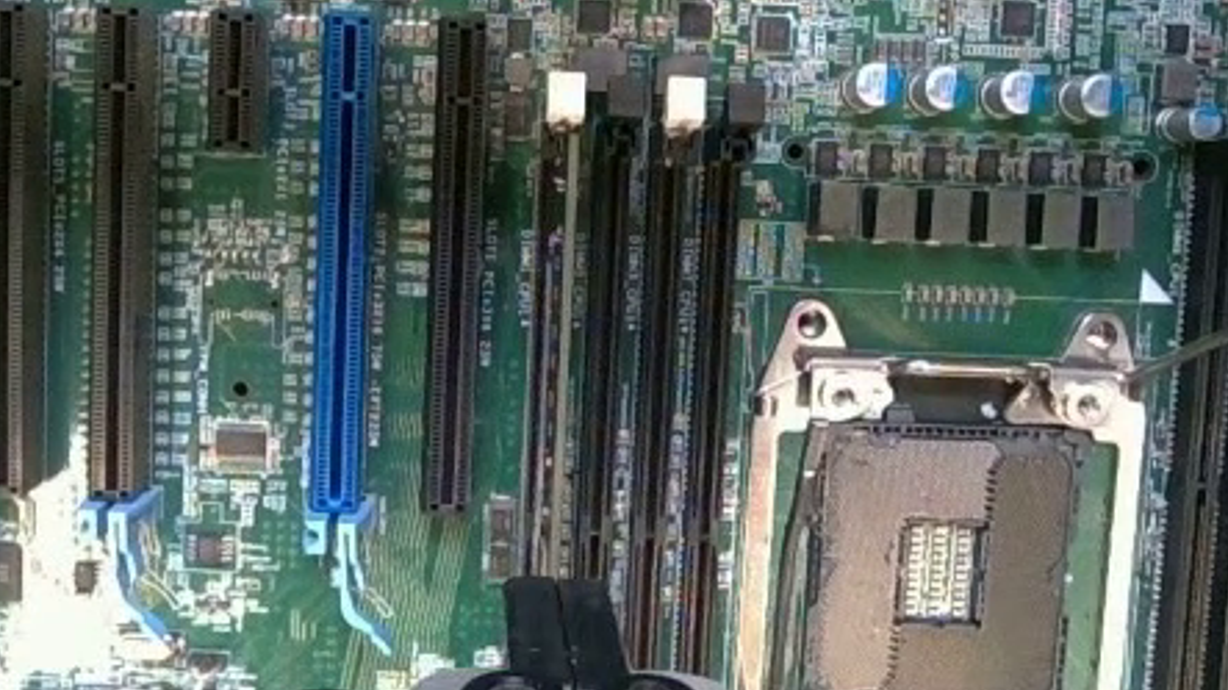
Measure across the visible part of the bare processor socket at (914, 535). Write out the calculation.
Physical size ≈ 7.8 cm
Edge pixels: (740, 525), (1136, 548)
Apparent size = √((1136 - 740)² + (548 - 525)²) = 397 px
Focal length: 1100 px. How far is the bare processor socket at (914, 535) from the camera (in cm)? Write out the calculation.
Distance from the camera = focal length × physical size / apparent size = 1100 × 7.8 / 397 = 21.6 cm
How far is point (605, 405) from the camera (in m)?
0.205
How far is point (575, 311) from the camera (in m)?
0.204
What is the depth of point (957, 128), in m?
0.204
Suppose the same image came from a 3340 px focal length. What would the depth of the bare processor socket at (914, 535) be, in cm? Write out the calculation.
Distance from the camera = focal length × physical size / apparent size = 3340 × 7.8 / 397 = 65.6 cm
